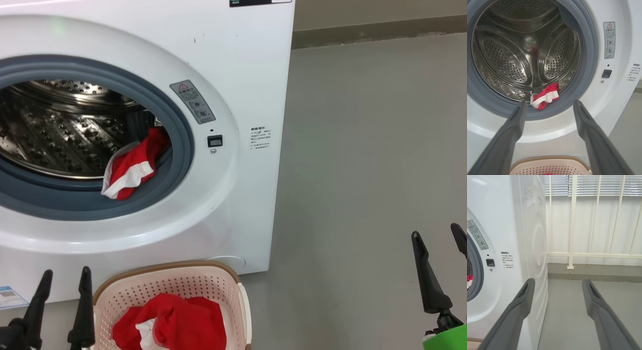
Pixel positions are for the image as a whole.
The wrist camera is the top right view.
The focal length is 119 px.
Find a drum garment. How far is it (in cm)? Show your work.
Position in the image: (546, 98)
Edge pixels: (531, 104), (557, 91)
Size in the image = sqrt((557 - 531)^2 + (104 - 91)^2) = 29 px
Real size ≈ 9.8 cm
Distance from the camera = focal length * real size / size in the image = 119 * 9.8 / 29 = 40.2 cm
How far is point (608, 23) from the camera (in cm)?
26.5
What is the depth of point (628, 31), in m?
0.27
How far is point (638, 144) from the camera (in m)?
0.77
